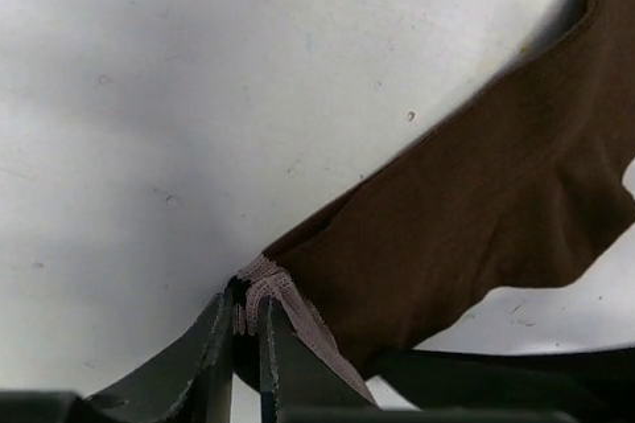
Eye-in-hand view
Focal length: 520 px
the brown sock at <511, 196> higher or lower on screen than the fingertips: higher
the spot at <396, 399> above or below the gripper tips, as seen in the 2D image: below
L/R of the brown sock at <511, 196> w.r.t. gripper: right
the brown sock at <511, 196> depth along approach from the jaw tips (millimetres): 47
